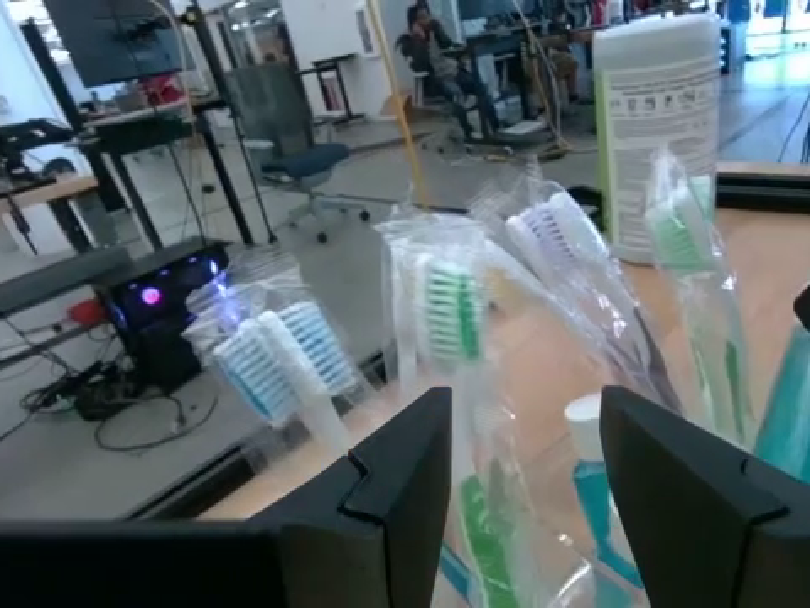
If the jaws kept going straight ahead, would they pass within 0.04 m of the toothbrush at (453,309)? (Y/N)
Y
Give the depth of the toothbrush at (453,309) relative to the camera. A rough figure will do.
0.12 m
